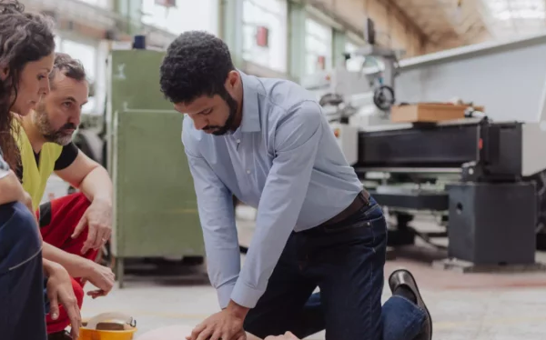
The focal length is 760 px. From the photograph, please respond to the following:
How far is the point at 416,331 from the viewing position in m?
2.16

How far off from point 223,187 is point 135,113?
1817 mm

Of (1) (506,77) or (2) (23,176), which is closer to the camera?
(2) (23,176)

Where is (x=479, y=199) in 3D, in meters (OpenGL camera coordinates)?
(1.18, -0.17, -4.37)

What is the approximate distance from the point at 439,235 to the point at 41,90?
5.39 metres

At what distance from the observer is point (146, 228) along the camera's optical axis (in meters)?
3.73

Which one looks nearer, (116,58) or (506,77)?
(116,58)

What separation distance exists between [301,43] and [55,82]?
457 inches

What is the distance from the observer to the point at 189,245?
3.81 metres

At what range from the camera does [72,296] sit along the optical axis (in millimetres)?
1668

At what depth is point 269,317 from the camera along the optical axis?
2198 mm

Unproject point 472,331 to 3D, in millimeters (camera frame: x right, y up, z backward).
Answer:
(741, -600, -2792)

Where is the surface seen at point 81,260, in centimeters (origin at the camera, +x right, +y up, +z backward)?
(-49, -23, -190)

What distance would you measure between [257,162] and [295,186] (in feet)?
0.47

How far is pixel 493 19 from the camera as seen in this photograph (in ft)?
65.9

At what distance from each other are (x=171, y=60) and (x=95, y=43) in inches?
266

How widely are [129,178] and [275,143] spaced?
2.01 m

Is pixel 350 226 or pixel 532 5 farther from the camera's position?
pixel 532 5

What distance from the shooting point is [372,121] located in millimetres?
5909

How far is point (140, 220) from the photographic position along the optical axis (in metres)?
3.72

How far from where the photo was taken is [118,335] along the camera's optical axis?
2185 mm

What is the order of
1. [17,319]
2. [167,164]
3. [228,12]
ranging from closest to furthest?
[17,319] < [167,164] < [228,12]

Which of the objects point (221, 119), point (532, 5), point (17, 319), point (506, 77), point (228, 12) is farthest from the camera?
point (532, 5)
